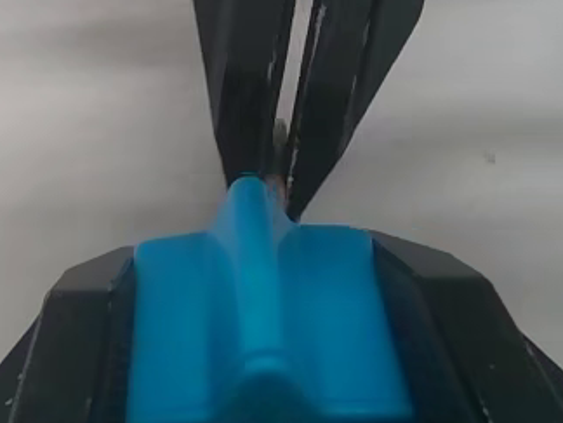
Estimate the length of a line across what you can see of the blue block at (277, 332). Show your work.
True span ≈ 3.0 cm
Edges: (131, 368), (383, 307)
Span in the image = √((383 - 131)² + (368 - 307)²) = 259 px
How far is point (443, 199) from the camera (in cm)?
11.7
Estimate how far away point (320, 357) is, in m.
0.072
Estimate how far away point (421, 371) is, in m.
0.070
